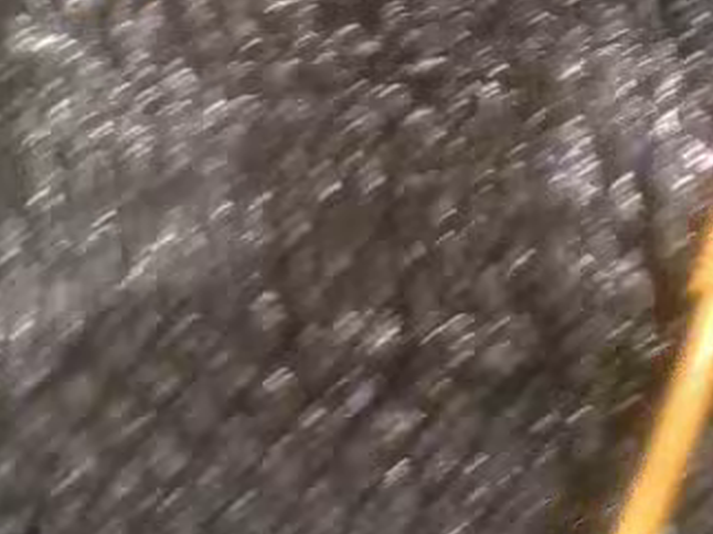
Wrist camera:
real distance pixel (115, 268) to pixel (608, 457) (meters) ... 0.089
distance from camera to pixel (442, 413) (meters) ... 0.228
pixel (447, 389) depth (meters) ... 0.228
